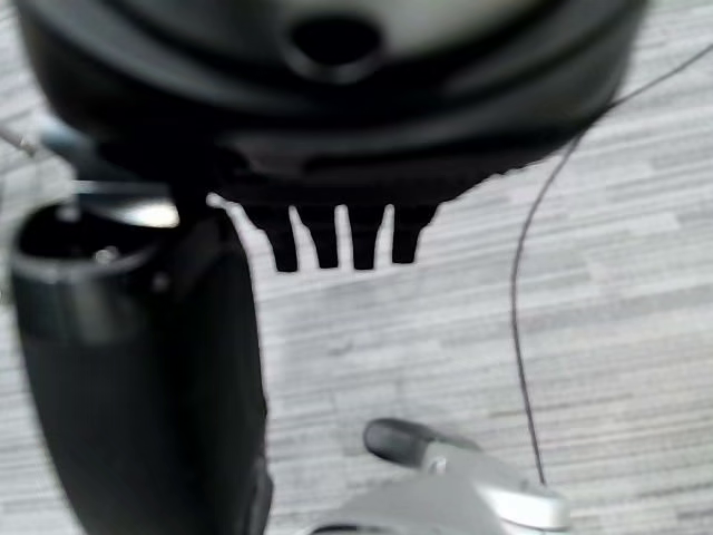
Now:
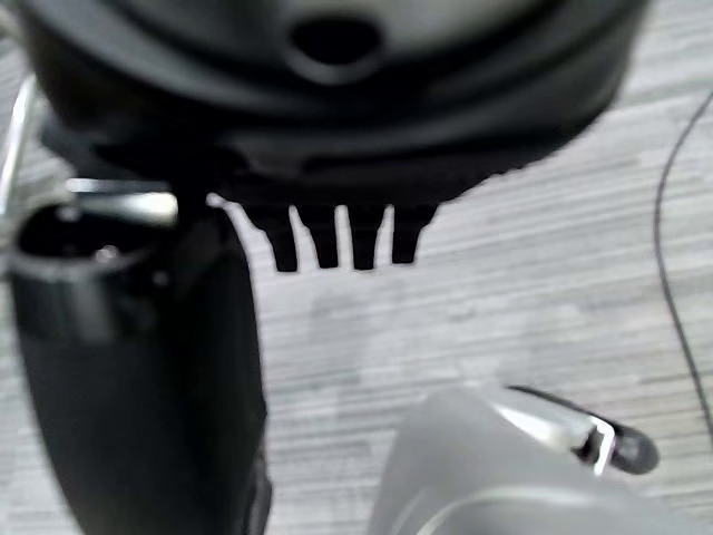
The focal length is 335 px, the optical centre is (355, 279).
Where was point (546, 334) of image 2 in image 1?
[410, 369]
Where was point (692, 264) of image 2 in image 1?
[546, 302]
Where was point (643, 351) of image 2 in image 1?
[494, 385]
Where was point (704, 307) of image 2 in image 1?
[553, 343]
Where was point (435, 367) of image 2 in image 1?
[312, 398]
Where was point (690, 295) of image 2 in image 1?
[541, 332]
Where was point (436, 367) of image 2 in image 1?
[313, 398]
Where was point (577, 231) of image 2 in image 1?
[446, 268]
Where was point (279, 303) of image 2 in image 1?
hidden
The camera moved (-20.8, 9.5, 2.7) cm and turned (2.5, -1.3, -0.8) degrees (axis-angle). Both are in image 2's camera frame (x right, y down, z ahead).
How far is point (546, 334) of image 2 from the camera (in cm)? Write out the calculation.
Match in image 1: (410, 369)
Lens distortion: small
Without the rotation = (410, 369) rotated by (-2.5, 1.3, 0.8) degrees = (417, 386)
Disparity in x = 417 - 546 = -129 px
Pixels from centre = 417 - 355 = 62 px
Depth = (focal length * move right - pixels from centre * move ahead) / disparity = (335 * (-20.8) - 62 * 2.7) / (-129) = (-6968 - 167.4) / (-129) = -7135.4 / (-129) = 55.3 cm
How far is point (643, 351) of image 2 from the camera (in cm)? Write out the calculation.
Match in image 1: (494, 385)
Lens distortion: small
Without the rotation = (494, 385) rotated by (-2.5, 1.3, 0.8) degrees = (504, 404)
Disparity in x = 504 - 643 = -139 px
Pixels from centre = 504 - 355 = 149 px
Depth = (focal length * move right - pixels from centre * move ahead) / disparity = (335 * (-20.8) - 149 * 2.7) / (-139) = (-6968 - 402.3) / (-139) = -7370.3 / (-139) = 53.0 cm
